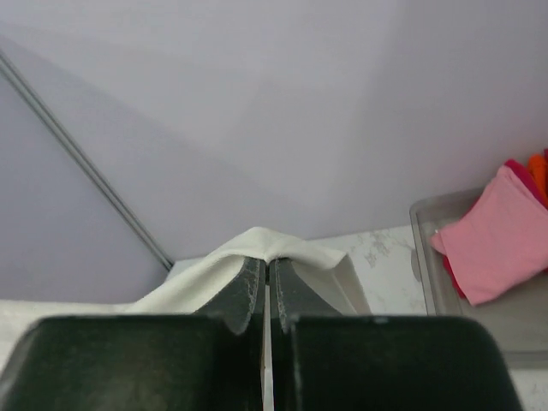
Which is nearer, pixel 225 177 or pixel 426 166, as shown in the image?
pixel 426 166

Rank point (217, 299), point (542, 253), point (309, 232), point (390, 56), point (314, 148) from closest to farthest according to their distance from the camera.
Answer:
point (217, 299)
point (542, 253)
point (390, 56)
point (314, 148)
point (309, 232)

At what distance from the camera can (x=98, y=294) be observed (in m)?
1.016

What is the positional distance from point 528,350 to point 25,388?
74.9 cm

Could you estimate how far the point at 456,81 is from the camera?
664mm

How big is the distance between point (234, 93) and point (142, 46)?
233 millimetres

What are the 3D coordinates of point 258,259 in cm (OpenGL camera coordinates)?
(-0.5, -2.0, -12.5)

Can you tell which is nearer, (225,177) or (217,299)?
(217,299)

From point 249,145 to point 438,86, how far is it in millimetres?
453

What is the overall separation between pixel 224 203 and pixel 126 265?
42.0 centimetres

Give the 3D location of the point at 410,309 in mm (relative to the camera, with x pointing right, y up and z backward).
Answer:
(300, -224, -722)

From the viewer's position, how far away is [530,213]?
60.7cm

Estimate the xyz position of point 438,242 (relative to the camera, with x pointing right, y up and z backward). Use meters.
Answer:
(0.391, -0.085, -0.782)

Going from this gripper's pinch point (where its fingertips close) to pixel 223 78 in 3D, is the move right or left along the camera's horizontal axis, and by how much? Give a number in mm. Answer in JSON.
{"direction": "left", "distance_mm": 112}

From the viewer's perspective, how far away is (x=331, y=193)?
912 mm

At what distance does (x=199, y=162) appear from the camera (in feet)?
3.095

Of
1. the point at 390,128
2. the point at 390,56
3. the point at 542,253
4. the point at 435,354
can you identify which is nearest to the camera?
the point at 435,354

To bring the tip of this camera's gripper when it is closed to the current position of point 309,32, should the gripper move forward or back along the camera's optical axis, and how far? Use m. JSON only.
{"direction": "forward", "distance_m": 0.520}

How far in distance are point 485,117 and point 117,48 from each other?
0.836 metres

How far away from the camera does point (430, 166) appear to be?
0.794 meters

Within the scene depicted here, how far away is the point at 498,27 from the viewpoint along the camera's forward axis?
1.948ft

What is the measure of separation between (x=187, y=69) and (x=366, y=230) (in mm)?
638

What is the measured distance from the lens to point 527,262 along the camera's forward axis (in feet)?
1.945

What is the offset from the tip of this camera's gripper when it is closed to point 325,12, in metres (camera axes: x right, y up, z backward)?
(0.105, 0.395, -0.491)

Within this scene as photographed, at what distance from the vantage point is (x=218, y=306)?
8.3cm

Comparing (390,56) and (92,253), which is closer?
(390,56)

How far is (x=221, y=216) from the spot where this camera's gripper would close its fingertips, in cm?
92.8
